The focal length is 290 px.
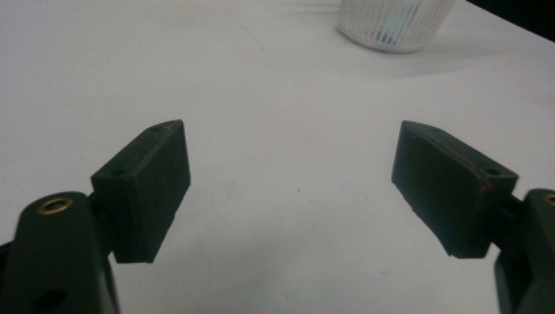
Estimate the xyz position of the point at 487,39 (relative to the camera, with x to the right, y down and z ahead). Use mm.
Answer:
(334, -187, 448)

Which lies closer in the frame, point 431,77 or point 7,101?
point 7,101

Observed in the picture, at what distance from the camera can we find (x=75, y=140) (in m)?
0.167

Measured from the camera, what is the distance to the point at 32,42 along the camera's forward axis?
22.9cm

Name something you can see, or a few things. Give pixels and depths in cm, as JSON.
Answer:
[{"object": "basket", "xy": [394, 24], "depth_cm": 30.9}]

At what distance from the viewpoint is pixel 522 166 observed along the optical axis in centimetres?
22.9

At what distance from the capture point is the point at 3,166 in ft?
0.483

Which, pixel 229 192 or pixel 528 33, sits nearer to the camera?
pixel 229 192

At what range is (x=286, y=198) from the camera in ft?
0.546

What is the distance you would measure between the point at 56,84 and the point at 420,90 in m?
0.316

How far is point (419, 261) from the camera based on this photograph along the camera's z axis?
15.3 centimetres

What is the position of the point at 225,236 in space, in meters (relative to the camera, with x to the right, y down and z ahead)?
(-0.026, 0.040, 0.143)

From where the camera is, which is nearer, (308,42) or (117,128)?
(117,128)

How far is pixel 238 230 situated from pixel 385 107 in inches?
7.02

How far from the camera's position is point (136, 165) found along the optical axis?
2.90 inches

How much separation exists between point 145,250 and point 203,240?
0.066 metres

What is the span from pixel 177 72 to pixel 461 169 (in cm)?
22.0

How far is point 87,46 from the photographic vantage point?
0.784ft
